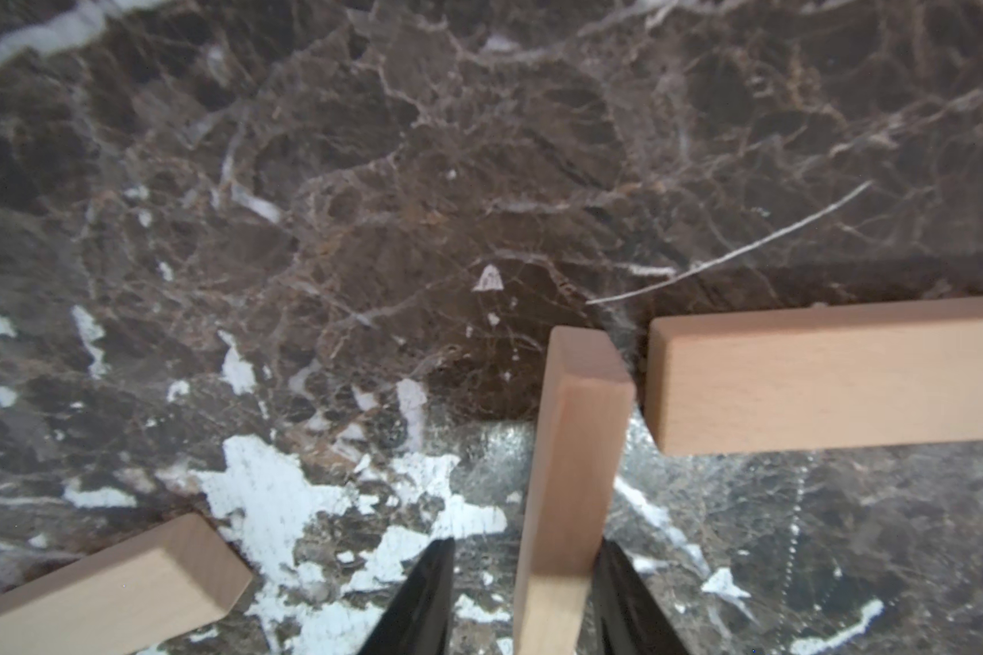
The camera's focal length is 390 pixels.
finger alignment to the block at (948, 369) - 9.4 cm to the right, then 4.5 cm up
finger alignment to the plank at (588, 396) - 1.2 cm to the right, then 4.6 cm up
end effector to the block at (948, 369) axial - 1.1 cm
range to the plank at (588, 396) - 7.5 cm
